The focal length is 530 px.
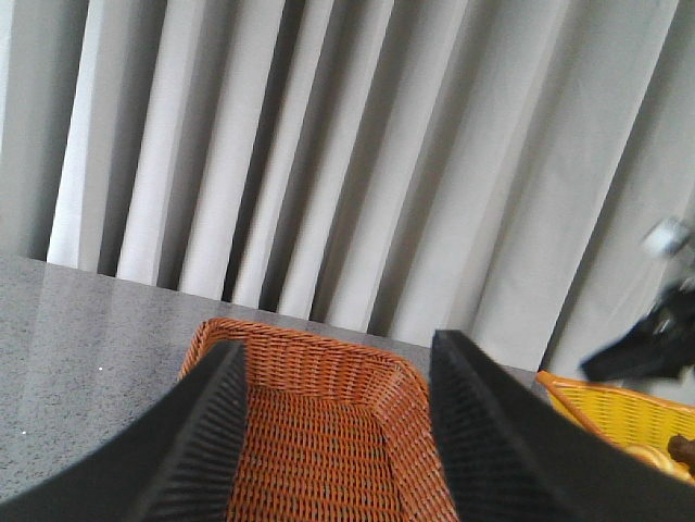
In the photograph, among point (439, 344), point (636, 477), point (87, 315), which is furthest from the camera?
point (87, 315)

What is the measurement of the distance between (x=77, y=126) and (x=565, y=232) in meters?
0.673

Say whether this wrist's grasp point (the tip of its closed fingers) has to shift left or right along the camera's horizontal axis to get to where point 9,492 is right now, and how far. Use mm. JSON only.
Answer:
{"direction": "left", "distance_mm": 229}

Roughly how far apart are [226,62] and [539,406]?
69.5cm

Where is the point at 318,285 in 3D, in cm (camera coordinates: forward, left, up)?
(80.4, 4.4, -6.9)

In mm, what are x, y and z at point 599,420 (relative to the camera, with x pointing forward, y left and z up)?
(674, -314, -225)

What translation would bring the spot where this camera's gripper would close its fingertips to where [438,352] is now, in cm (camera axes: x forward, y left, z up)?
(-0.9, -1.8, 1.0)

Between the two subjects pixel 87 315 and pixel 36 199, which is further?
pixel 36 199

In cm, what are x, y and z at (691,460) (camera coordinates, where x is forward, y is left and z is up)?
(62.6, -39.8, -25.6)

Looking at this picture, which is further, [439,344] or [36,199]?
[36,199]

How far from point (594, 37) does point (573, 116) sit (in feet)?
0.346

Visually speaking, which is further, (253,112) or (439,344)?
(253,112)

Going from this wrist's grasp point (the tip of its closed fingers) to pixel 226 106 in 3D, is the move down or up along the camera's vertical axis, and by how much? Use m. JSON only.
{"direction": "up", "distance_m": 0.208}

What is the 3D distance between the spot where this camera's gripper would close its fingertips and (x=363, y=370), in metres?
0.478

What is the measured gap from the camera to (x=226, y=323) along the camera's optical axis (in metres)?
0.556

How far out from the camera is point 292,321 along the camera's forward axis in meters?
0.773

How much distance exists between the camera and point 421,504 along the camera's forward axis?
43.5 cm

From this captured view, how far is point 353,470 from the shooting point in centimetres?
47.3

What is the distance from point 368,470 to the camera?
0.479 metres

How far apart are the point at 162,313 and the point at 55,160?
262mm

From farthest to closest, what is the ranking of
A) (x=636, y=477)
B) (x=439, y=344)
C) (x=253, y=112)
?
1. (x=253, y=112)
2. (x=439, y=344)
3. (x=636, y=477)

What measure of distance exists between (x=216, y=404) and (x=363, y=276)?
0.698 meters

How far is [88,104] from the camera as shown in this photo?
0.672 m

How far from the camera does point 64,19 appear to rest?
677 mm

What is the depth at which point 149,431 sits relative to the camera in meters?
0.077

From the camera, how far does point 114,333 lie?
59.9 cm

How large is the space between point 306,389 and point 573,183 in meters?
0.473
